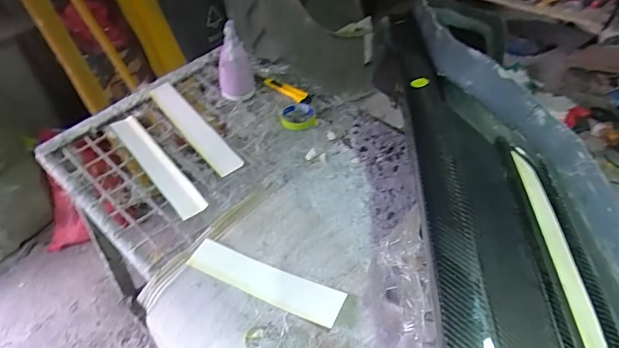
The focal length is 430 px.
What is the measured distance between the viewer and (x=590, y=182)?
49.1 centimetres

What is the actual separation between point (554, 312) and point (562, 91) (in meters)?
2.149

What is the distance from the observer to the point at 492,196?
1.612ft

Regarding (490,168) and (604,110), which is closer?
(490,168)

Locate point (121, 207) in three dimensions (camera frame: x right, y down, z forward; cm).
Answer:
(-38.6, 7.0, 87.9)

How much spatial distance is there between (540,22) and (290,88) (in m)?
1.849

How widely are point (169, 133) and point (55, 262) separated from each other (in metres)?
1.072

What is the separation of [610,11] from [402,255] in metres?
1.963

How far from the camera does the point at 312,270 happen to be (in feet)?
2.481

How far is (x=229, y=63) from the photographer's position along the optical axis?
1.012 meters

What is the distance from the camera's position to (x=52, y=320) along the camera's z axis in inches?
61.08

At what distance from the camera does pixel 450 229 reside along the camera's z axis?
0.428m

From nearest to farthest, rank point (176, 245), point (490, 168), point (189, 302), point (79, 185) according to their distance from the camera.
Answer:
point (490, 168) < point (189, 302) < point (176, 245) < point (79, 185)

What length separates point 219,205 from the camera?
0.878 metres

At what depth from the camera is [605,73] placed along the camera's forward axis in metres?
2.097

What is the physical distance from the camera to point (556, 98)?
205.2cm

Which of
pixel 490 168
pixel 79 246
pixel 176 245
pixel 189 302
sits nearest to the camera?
pixel 490 168

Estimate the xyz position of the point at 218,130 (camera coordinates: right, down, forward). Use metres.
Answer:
(-0.221, -0.106, 1.038)

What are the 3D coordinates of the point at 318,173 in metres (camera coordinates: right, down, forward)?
(0.020, -0.001, 0.917)

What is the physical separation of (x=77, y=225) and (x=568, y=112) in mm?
2195

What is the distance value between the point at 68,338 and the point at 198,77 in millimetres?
1074

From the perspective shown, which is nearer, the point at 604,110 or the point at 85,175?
the point at 85,175
